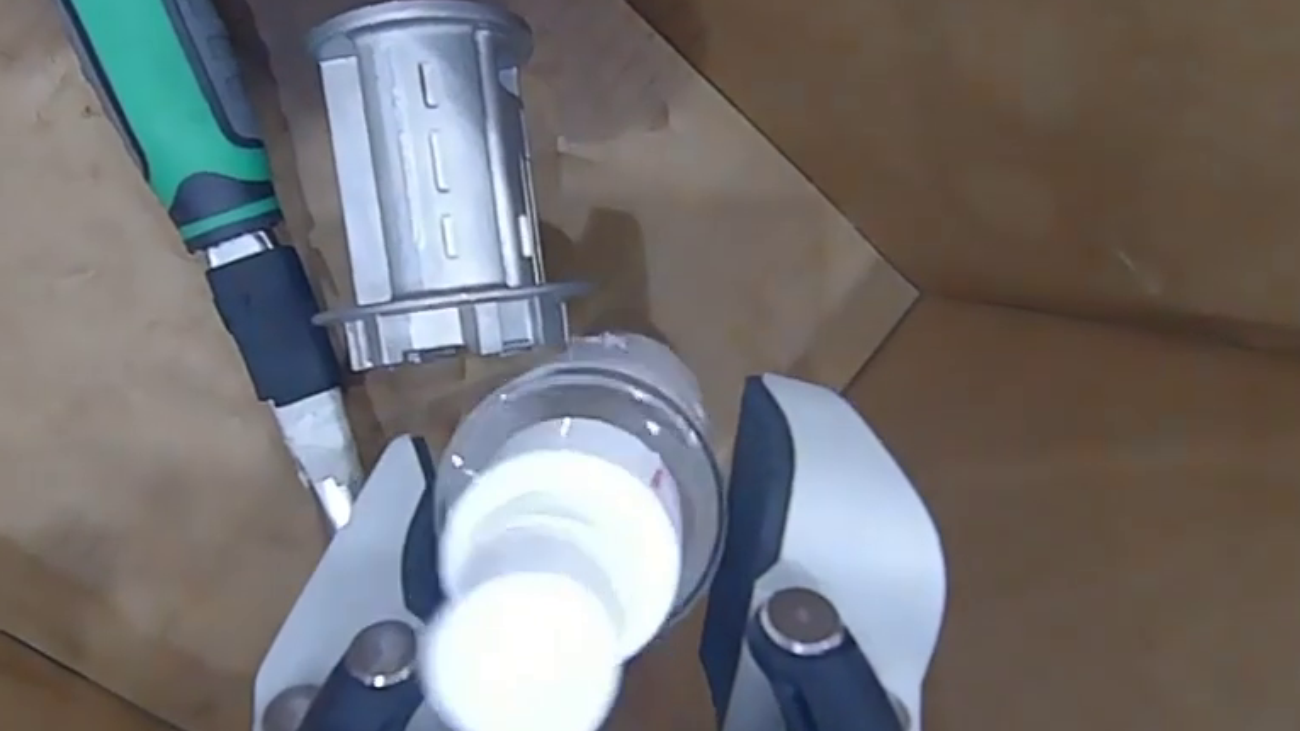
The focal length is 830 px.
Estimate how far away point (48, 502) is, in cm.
20.2
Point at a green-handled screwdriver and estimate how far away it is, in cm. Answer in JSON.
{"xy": [152, 17], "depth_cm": 15.6}
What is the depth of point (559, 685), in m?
0.070
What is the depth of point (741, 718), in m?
0.089
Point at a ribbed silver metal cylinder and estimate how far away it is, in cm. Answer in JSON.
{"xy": [430, 170], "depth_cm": 15.2}
